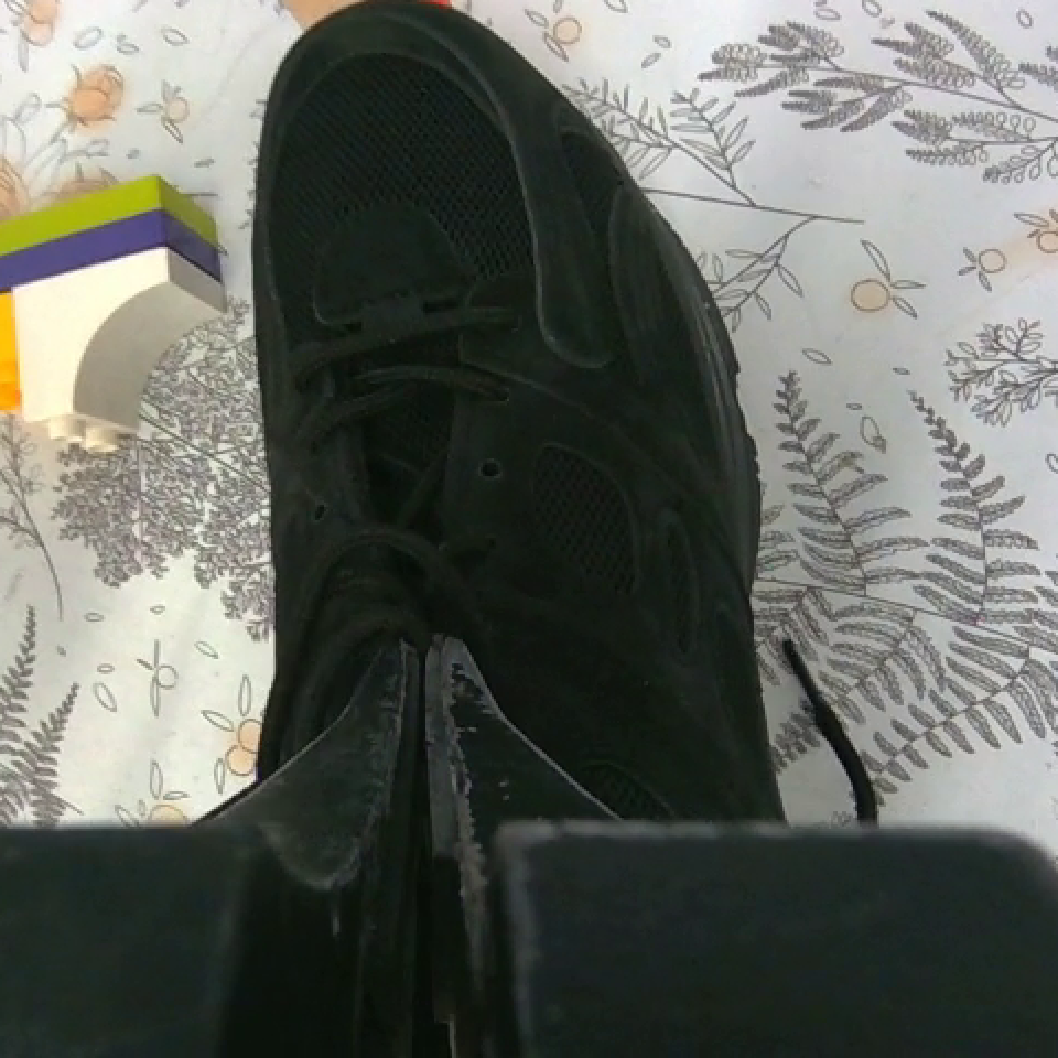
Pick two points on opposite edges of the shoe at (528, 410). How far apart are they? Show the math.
Physical span: about 10.0 cm
Edge pixels: (266, 415), (737, 407)
Apparent span = sqrt((737 - 266)^2 + (415 - 407)^2) = 471 px
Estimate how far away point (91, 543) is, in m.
0.28
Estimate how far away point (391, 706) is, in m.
0.11
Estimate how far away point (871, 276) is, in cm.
23.1
